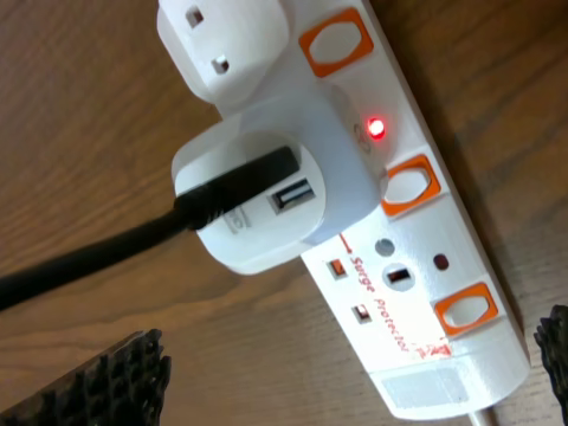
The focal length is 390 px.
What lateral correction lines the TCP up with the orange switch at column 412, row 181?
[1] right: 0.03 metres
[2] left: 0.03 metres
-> [1]
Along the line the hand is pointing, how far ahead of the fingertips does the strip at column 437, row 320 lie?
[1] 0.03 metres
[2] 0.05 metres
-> [2]
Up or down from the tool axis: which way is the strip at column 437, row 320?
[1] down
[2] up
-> [1]
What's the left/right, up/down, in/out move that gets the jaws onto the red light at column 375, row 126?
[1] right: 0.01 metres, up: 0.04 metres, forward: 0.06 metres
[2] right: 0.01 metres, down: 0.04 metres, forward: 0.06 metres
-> [1]
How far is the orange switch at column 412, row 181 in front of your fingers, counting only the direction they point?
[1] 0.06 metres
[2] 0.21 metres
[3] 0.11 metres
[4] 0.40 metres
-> [1]
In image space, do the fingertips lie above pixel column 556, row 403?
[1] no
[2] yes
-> [2]
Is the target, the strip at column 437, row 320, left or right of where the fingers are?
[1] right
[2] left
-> [1]
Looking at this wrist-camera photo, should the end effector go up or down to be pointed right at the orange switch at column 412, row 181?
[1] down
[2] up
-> [2]
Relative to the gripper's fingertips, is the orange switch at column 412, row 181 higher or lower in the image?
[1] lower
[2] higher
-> [2]
